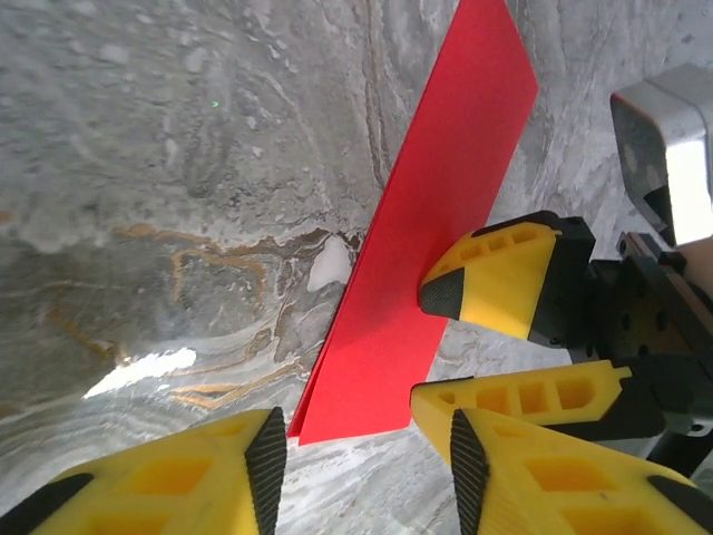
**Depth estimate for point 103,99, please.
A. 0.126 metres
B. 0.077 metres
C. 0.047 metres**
B

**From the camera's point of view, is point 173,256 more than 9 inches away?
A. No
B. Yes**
A

